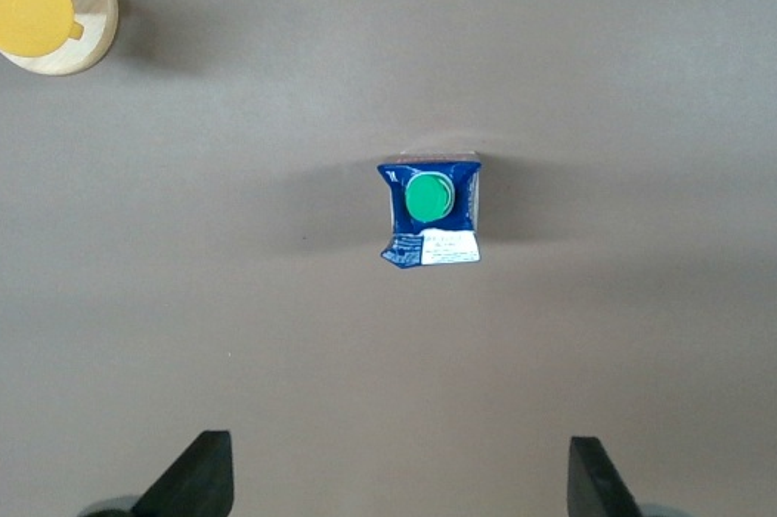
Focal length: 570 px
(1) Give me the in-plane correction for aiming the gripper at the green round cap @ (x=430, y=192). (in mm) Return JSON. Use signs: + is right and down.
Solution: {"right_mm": 5, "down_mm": -82}
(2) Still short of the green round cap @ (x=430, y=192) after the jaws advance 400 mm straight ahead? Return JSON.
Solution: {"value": false}
